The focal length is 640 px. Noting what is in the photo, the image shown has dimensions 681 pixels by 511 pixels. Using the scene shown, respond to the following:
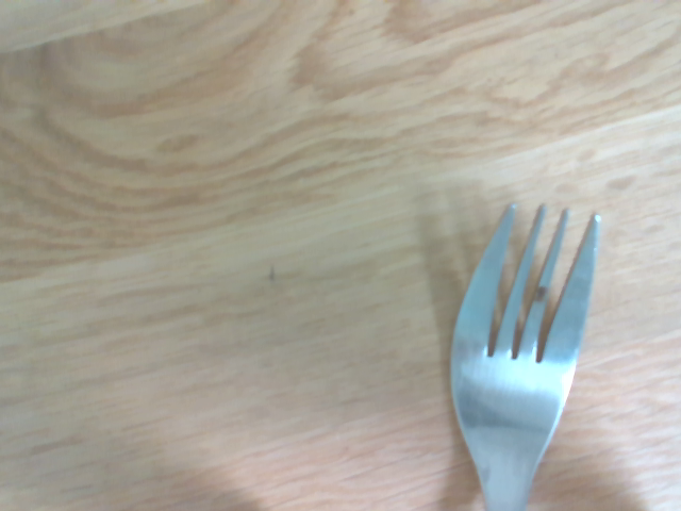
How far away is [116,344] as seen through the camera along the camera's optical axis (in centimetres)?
14.4

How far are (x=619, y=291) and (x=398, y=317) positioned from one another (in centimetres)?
5.1

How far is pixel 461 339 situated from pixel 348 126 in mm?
55

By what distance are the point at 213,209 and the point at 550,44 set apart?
0.087 metres

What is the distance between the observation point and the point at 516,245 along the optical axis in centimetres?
14.9

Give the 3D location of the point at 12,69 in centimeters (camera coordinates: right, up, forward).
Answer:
(-7.4, 4.0, 14.6)

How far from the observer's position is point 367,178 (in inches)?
5.82

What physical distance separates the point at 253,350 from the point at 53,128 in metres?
0.067

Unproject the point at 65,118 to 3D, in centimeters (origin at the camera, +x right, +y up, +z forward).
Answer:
(-6.2, 2.9, 14.6)

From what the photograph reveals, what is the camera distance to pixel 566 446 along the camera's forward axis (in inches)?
5.78

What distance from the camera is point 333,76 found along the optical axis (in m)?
0.149

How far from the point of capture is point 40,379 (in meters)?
0.144

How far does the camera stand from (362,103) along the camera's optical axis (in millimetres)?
149

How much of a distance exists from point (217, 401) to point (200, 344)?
13mm

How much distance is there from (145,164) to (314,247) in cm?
4.2

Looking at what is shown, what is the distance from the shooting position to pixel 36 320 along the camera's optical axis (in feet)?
0.473

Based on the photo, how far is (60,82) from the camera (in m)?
0.146

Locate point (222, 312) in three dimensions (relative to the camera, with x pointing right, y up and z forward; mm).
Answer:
(-27, -14, 145)
